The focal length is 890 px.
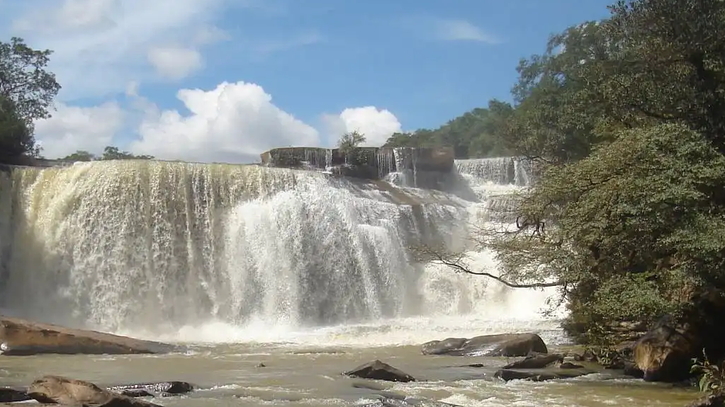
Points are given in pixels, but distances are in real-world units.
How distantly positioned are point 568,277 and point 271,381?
248 inches

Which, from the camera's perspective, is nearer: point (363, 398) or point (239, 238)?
point (363, 398)

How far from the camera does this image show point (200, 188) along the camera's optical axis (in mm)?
29425

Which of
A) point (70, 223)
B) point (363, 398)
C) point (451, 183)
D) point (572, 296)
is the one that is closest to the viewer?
point (363, 398)

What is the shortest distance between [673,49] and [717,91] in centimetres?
132

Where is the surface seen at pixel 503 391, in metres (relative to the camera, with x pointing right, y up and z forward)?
(2.12, -2.85, 13.50)

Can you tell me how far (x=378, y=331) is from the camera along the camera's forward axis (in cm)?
2518

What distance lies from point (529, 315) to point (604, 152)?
35.7ft

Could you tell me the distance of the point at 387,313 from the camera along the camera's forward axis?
94.5ft

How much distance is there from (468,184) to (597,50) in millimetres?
10009

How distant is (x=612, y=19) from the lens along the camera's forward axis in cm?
2297

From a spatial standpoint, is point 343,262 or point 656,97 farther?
point 343,262

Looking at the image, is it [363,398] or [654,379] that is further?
[654,379]

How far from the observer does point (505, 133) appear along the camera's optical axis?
32508 millimetres

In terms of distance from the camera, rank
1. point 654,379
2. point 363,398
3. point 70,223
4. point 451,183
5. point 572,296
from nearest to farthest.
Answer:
1. point 363,398
2. point 654,379
3. point 572,296
4. point 70,223
5. point 451,183

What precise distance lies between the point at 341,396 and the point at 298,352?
8.01m

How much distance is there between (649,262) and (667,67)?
6036mm

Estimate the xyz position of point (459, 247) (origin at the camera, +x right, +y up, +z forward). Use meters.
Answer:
(3.44, -1.59, 32.15)

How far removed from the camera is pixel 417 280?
97.5ft

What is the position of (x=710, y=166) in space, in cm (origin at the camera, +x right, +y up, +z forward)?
(616, 63, 1644)

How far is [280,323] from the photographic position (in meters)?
27.8

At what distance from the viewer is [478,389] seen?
13668 mm

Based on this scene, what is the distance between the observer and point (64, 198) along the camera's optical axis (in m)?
28.4
